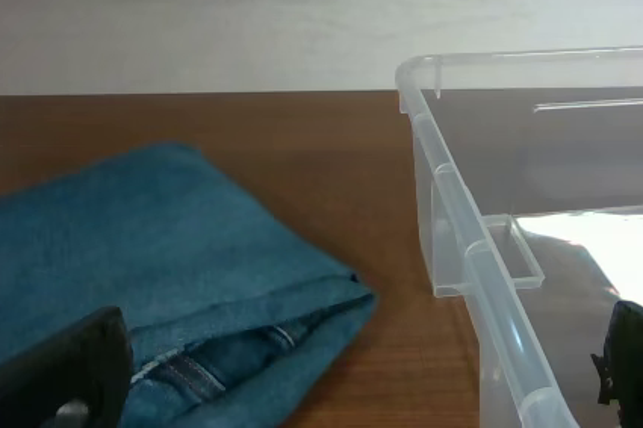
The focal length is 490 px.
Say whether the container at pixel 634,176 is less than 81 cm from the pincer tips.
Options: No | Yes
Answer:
Yes
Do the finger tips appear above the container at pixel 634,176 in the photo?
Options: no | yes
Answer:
no
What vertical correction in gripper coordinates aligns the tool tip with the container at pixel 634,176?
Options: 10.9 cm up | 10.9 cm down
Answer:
10.9 cm down
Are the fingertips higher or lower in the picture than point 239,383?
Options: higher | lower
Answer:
higher
